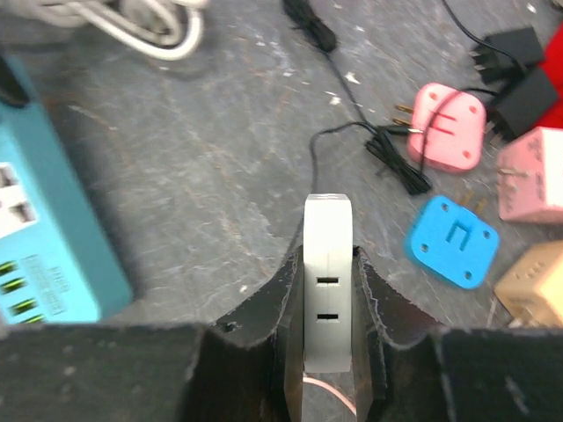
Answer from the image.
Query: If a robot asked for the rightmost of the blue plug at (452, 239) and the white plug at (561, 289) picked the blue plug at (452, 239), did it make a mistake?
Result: yes
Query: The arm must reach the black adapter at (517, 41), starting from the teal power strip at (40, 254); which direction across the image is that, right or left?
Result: right
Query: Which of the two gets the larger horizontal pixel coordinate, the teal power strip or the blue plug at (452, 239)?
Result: the blue plug
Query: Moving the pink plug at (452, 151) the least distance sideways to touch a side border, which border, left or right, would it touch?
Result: right
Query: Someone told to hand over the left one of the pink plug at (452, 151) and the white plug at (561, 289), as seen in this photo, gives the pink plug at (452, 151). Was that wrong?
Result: no
